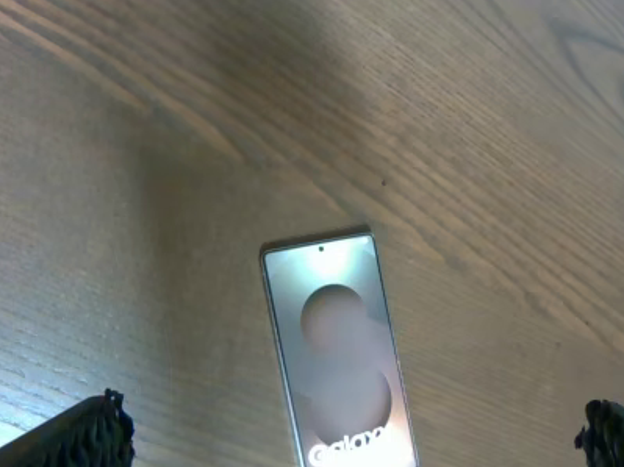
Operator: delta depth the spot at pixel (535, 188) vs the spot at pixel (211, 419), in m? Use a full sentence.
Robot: The spot at pixel (535, 188) is more remote from the camera than the spot at pixel (211, 419) by 0.112 metres.
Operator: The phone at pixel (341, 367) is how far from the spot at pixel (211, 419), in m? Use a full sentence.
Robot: The distance from the spot at pixel (211, 419) to the phone at pixel (341, 367) is 0.083 metres.
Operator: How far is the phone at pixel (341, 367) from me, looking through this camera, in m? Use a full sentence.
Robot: The camera is separated from the phone at pixel (341, 367) by 0.320 metres.
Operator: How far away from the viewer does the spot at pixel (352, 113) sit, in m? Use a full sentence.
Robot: By my estimate, the spot at pixel (352, 113) is 0.360 metres from the camera.
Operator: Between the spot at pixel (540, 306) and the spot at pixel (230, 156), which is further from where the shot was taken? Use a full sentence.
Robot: Of the spot at pixel (230, 156) and the spot at pixel (540, 306), the more remote from the camera is the spot at pixel (540, 306).
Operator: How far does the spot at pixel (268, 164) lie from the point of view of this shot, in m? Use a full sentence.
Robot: The spot at pixel (268, 164) is at a depth of 0.332 metres.
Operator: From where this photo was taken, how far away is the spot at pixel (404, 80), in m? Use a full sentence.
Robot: The spot at pixel (404, 80) lies at roughly 0.379 metres from the camera.
